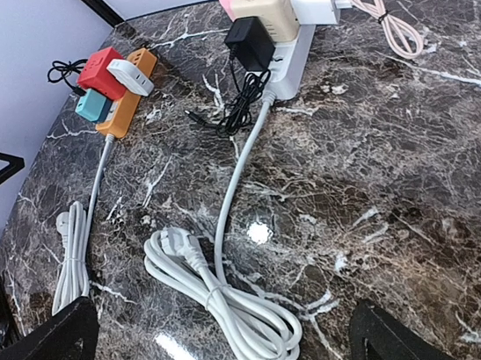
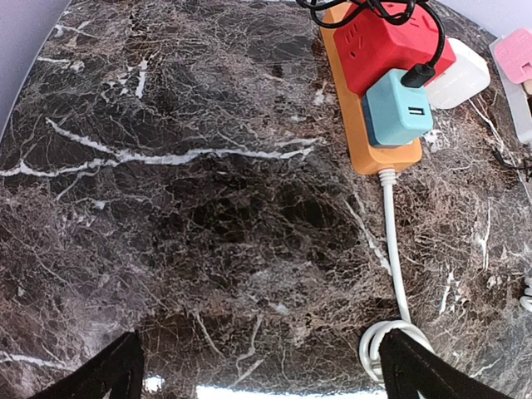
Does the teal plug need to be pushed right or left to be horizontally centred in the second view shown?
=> Left
